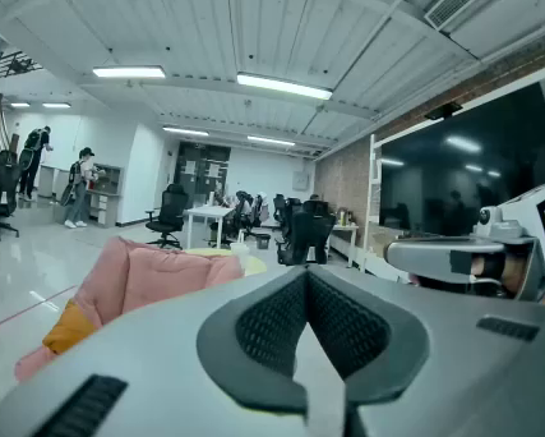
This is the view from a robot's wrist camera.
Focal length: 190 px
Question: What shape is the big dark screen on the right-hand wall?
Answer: It is a wide rectangle, though the lens makes it look slanted.

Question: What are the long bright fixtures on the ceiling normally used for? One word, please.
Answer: Lighting

Question: How far into the scene is the chair near 153,272, counting from the camera?
Answer: The camera is separated from the chair near 153,272 by 0.77m.

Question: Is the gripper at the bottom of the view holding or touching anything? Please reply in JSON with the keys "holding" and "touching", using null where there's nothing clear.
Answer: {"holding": null, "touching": null}

Question: whats closer to the camera pixel 213,235 or pixel 257,79
Answer: Weighing pixel 213,235 against pixel 257,79 for camera distance, the nearer is pixel 257,79.

